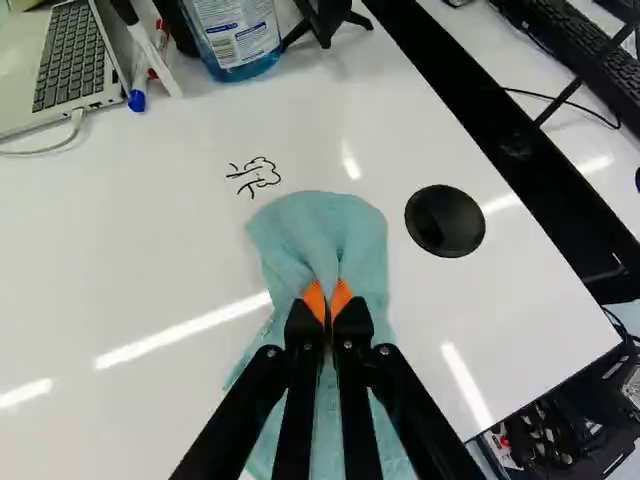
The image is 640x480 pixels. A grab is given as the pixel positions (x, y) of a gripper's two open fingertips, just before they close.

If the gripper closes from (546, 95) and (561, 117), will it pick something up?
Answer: Yes

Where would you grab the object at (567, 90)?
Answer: [[542, 99], [566, 114]]

